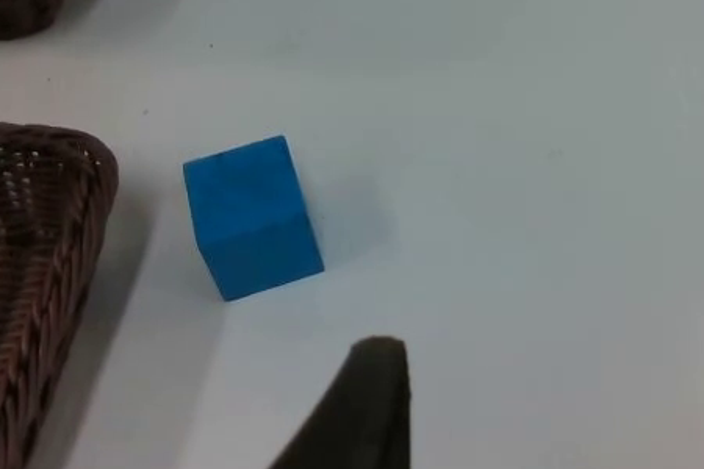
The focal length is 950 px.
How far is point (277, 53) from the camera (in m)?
0.55
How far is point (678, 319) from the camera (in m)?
0.42
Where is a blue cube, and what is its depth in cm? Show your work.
Location: (254, 219)
Edge pixels: (229, 150), (271, 288)
Apparent span = sqrt((271 - 229)^2 + (288 - 150)^2) = 144 px
Physical span ≈ 6.7 cm
Distance from the camera = focal length * physical span / apparent span = 950 * 6.7 / 144 = 44.2 cm
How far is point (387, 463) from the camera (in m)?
0.08
